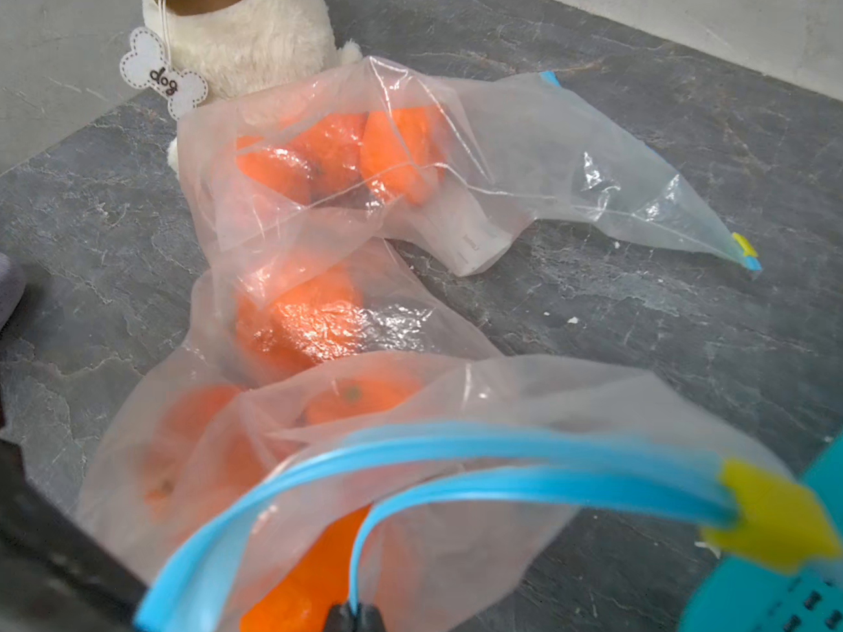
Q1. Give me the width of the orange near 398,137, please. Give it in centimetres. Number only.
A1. 5.6

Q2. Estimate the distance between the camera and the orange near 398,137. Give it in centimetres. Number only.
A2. 29.2

